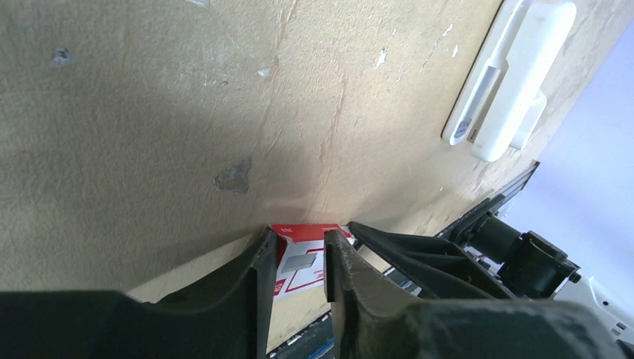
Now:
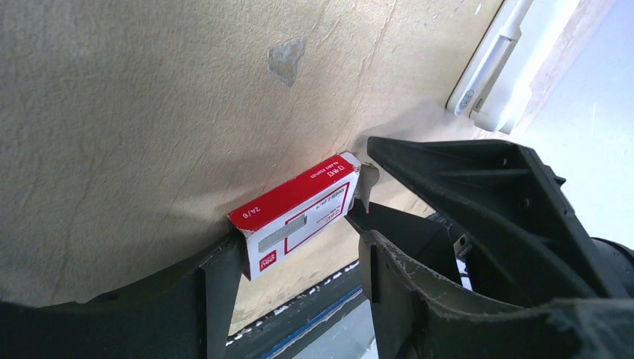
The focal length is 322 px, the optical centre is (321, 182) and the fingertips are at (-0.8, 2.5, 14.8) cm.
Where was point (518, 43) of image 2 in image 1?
[507, 74]
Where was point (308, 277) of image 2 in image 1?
[317, 308]
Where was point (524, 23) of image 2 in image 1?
[509, 56]
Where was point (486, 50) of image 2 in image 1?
[476, 79]
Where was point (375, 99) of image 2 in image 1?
[347, 164]
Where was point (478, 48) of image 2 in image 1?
[468, 79]
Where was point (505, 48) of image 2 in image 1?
[496, 75]
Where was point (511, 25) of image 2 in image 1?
[498, 57]
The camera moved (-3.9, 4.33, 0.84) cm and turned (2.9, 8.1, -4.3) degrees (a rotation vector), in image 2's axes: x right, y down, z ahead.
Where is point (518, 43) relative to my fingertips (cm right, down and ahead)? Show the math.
Same point in image 1: (507, 74)
Lens distortion: small
Corrected for the turn = (507, 74) rotated by (-2.9, -8.1, 4.3) degrees = (455, 110)
Disparity in y = 110 − 43 = 67 px
Pixels from centre = 110 − 182 = -72 px
Depth = (focal length × move down − pixels from centre × move ahead) ÷ disparity = (322 × 4.33 − (-72) × 0.84) ÷ 67 = (1394.26 − (-60.48)) ÷ 67 = 1454.74 ÷ 67 = 21.7 cm
Right of the camera ≈ 13.5 cm
Down from the camera ≈ -9.4 cm
From the fingertips = (right, down, depth) − fingertips = (13.5, -9.4, 21.7) − (-0.8, 2.5, 14.8) = (14.3, -11.9, 6.9) cm
Would closing now pinch that exact spot? no
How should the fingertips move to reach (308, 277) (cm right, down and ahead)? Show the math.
Same point in image 1: (317, 308)
Lens distortion: small
Corrected for the turn = (317, 308) rotated by (-2.9, -8.1, 4.3) degrees = (260, 327)
Disparity in y = 327 − 277 = 50 px
Pixels from centre = 327 − 182 = 145 px
Depth = (focal length × move down − pixels from centre × move ahead) ÷ disparity = (322 × 4.33 − 145 × 0.84) ÷ 50 = (1394.26 − 121.8) ÷ 50 = 1272.46 ÷ 50 = 25.4 cm
Right of the camera = (x − centre x) × depth ÷ focal length = (308 − 321) × 25.4 ÷ 322 = -1.0 cm
Down from the camera = (y − centre y) × depth ÷ focal length = (277 − 182) × 25.4 ÷ 322 = 7.5 cm
From the fingertips = (right, down, depth) − fingertips = (-1.0, 7.5, 25.4) − (-0.8, 2.5, 14.8) = (-0.2, 5.0, 10.6) cm
Would closing now pinch that exact spot? no
